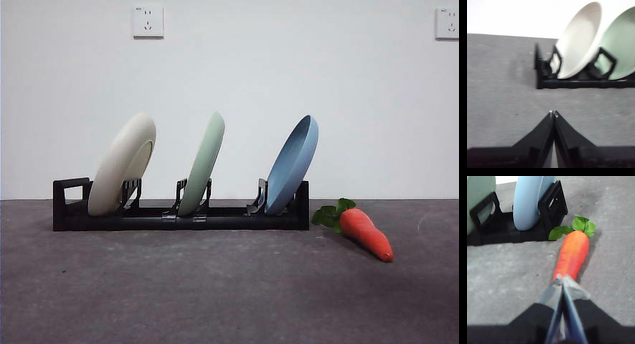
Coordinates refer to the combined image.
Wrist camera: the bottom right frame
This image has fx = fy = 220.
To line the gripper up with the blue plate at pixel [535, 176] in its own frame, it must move 1.5 inches up.
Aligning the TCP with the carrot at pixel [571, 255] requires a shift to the right.
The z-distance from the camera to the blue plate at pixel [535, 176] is 13.6 inches.
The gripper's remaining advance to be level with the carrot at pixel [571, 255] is 7.0 inches.
